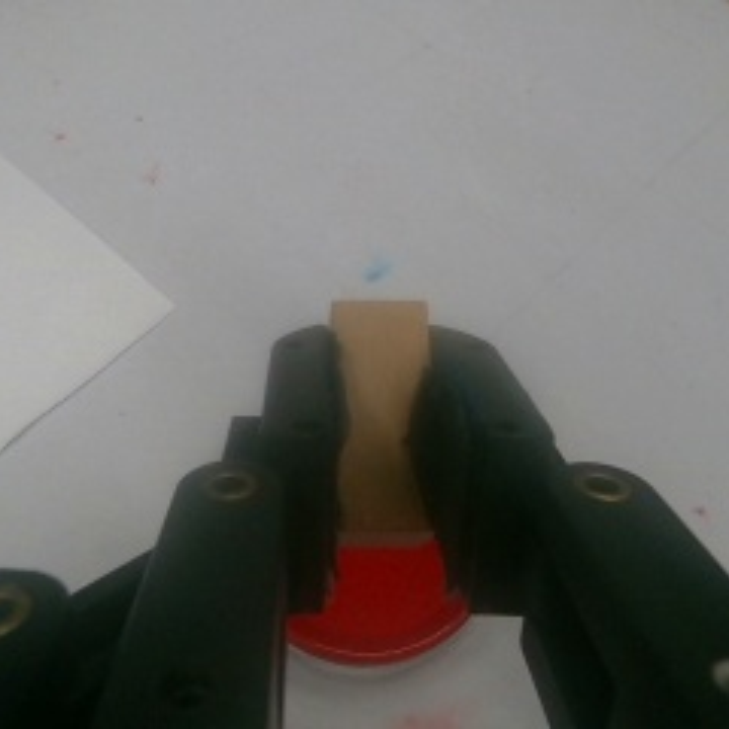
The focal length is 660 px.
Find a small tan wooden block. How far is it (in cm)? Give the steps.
Location: (381, 326)
Edge pixels: (379, 301), (382, 541)
Size in the image = √((382 − 379)² + (541 − 301)²) = 240 px
Actual size ≈ 3.7 cm
Depth = focal length × actual size / size in the image = 660 × 3.7 / 240 = 10.2 cm
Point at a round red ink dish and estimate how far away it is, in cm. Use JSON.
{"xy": [393, 615], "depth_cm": 16.8}
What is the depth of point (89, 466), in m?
0.196
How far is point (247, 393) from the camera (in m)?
0.211
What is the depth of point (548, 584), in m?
0.070
